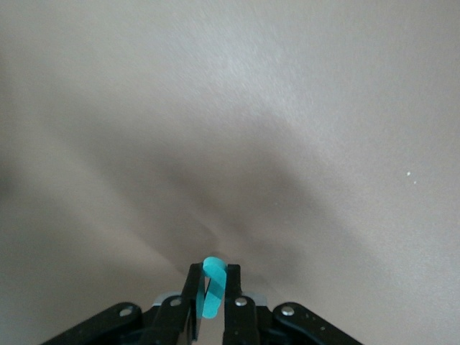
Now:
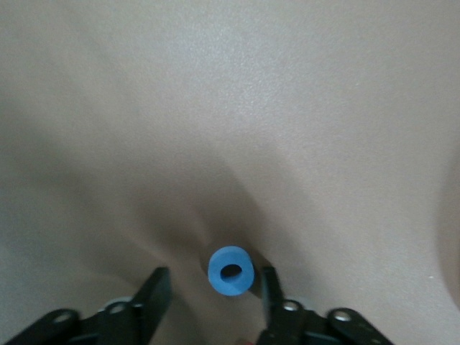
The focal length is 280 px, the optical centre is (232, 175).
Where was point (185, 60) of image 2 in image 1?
out of view
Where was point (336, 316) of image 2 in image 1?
on the gripper
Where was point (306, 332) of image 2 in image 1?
on the gripper
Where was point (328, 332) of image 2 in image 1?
on the gripper
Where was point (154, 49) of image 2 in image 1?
out of view
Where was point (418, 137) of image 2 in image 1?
out of view
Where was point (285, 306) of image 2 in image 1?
on the gripper
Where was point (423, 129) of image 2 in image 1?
out of view
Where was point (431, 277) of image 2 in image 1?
out of view
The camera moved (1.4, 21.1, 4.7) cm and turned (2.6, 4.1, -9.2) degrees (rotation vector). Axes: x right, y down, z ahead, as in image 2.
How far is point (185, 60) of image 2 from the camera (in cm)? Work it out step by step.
Same point in image 1: out of view, so can't triangulate
Depth by eye ≈ 13.6 cm
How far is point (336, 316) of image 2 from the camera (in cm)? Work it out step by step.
Same point in image 1: it moves with the camera, so can't triangulate
Depth by eye ≈ 10.5 cm
